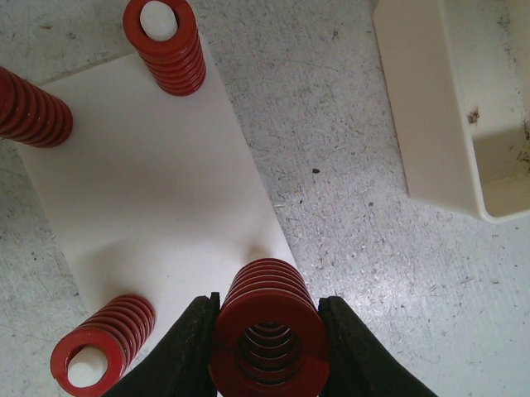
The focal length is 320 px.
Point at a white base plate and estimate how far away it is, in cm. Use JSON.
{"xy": [155, 202], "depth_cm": 18.6}
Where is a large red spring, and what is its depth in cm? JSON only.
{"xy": [269, 351], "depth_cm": 9.5}
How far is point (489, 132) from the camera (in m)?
0.22
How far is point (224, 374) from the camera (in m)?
0.08
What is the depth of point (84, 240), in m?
0.18
